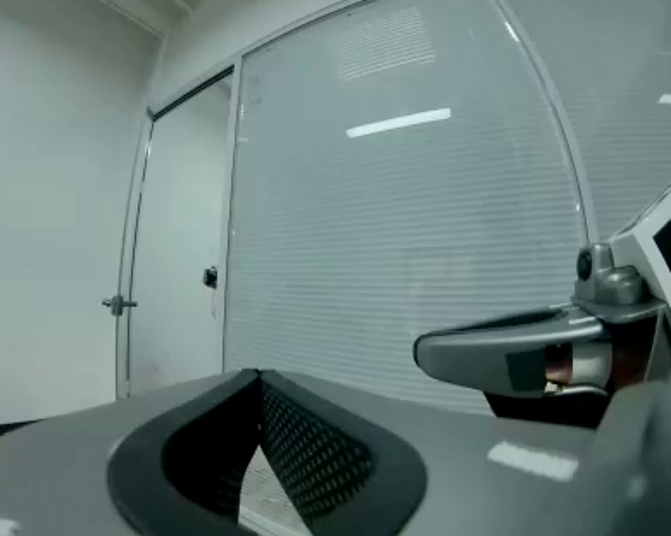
The distance from the camera to pixel (45, 405) is 0.845m.
Comparing how far pixel (428, 38) and pixel (280, 57) are from the camera, the farther is pixel (280, 57).
Between pixel (97, 297) and pixel (435, 347), the one that comes first in depth is pixel (435, 347).
Measured from the camera, pixel (194, 295) is 1.109m away.
Taking depth into account, pixel (280, 57) and pixel (428, 38) are 0.655m apart.
The picture puts pixel (414, 264) at a depth of 0.775m.
In the real scene, pixel (194, 295) and pixel (97, 297) are separated by 0.839m, point to point.
